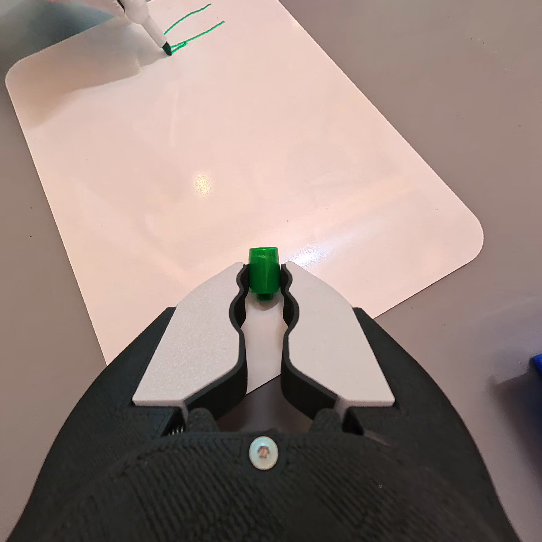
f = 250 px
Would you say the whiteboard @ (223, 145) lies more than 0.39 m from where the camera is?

Nope

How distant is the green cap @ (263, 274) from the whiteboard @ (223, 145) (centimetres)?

10.7 cm

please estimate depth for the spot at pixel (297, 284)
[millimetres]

108 mm

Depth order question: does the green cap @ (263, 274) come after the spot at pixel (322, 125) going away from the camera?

Nope

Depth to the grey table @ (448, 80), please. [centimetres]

18.8 cm

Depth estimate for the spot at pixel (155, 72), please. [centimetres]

20.2 cm

